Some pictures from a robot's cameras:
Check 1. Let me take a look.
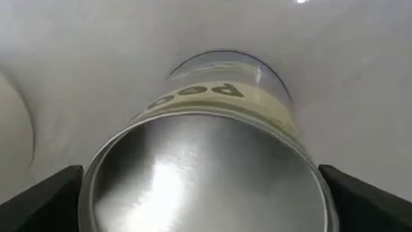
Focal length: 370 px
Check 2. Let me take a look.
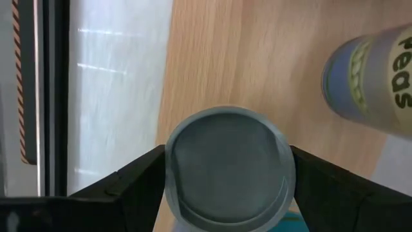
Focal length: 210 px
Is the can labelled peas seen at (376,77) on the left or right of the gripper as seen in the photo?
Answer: right
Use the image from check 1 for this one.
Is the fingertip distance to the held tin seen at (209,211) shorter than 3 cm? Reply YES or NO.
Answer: YES
